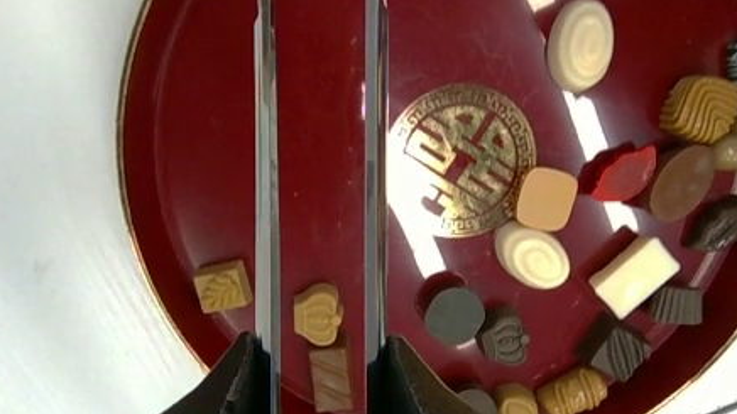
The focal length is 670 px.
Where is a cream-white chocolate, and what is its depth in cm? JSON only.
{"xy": [644, 267], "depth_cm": 30.4}
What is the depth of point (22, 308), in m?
0.323
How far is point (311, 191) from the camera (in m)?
0.308
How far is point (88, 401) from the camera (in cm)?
33.7
